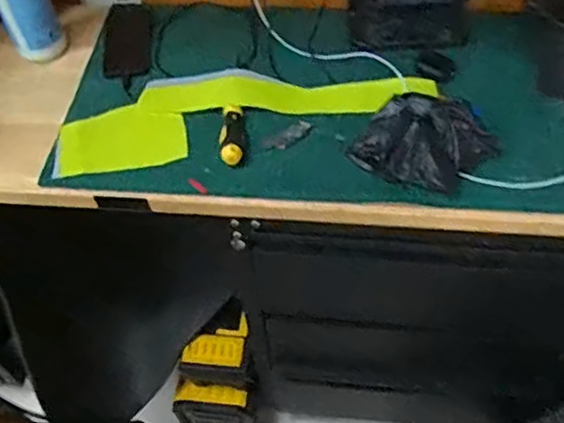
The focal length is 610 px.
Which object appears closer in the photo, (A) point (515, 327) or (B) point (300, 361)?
(A) point (515, 327)

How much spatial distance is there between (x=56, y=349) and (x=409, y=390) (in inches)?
30.60

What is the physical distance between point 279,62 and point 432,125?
0.995 feet

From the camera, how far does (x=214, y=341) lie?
1368 mm

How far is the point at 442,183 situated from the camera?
0.906 metres

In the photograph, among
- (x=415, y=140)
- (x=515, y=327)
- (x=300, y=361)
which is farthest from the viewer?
(x=300, y=361)

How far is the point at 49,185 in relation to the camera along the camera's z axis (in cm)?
94.8

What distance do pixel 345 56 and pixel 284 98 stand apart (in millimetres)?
137

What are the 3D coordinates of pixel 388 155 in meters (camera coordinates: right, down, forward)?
(0.154, -0.073, 0.903)

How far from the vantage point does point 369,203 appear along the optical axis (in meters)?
0.908

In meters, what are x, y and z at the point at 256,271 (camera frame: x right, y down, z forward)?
(-0.050, 0.126, 1.206)

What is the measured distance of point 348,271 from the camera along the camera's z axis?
3.951ft

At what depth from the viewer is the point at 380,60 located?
1.038 meters

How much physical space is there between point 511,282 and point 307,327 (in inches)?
16.76

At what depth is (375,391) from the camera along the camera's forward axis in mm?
1344

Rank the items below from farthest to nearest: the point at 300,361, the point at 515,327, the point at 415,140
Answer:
the point at 300,361
the point at 515,327
the point at 415,140

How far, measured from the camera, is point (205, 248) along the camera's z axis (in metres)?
1.312

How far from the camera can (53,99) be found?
1104 mm

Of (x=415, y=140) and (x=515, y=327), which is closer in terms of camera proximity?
(x=415, y=140)

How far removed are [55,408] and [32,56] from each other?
0.720m

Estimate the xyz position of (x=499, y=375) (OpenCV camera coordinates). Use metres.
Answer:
(0.459, 0.350, 1.242)

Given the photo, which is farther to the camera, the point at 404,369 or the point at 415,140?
the point at 404,369

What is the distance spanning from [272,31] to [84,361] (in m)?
0.788
